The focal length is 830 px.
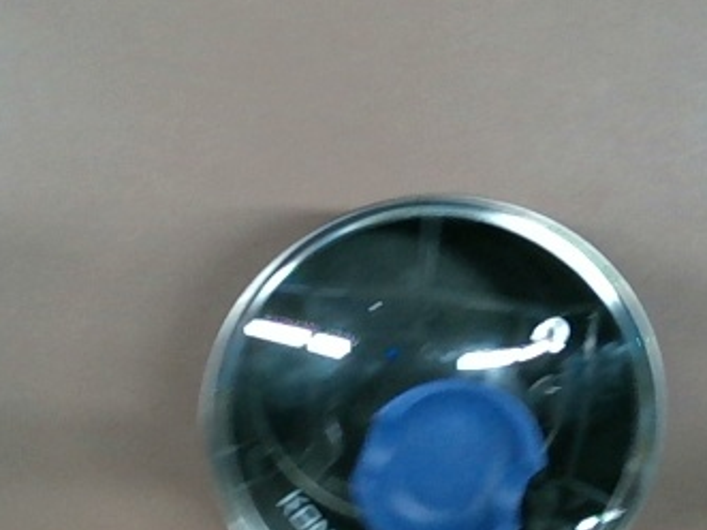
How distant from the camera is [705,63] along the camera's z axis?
37.7 centimetres

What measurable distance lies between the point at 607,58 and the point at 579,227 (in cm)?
7.4

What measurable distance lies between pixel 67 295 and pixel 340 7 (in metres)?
0.177

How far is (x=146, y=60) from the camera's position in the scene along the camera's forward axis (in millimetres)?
375

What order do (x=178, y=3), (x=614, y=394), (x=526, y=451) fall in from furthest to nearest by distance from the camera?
(x=178, y=3)
(x=614, y=394)
(x=526, y=451)

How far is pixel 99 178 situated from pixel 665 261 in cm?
26.1

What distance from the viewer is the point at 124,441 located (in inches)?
15.34

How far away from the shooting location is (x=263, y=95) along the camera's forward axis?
0.376 metres

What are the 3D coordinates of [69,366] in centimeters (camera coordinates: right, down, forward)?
(-13.2, 4.8, 38.6)

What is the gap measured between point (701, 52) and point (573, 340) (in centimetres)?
15.9

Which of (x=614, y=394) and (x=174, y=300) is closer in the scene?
(x=614, y=394)

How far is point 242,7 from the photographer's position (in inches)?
14.70

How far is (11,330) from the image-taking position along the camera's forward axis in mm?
384

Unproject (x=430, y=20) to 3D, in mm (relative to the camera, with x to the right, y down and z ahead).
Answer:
(34, -105, 374)

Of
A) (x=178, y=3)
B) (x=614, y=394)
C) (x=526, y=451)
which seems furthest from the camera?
(x=178, y=3)

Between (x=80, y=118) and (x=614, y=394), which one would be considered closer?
(x=614, y=394)

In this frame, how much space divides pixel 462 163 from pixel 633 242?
0.288ft

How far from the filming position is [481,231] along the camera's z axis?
1.011 feet

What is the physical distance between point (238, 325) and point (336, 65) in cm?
13.7

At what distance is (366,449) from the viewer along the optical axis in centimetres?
25.6

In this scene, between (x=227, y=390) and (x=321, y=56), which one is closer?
(x=227, y=390)

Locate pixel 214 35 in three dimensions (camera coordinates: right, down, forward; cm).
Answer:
(-6.0, -9.8, 37.4)

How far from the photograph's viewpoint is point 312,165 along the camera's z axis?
0.379 metres
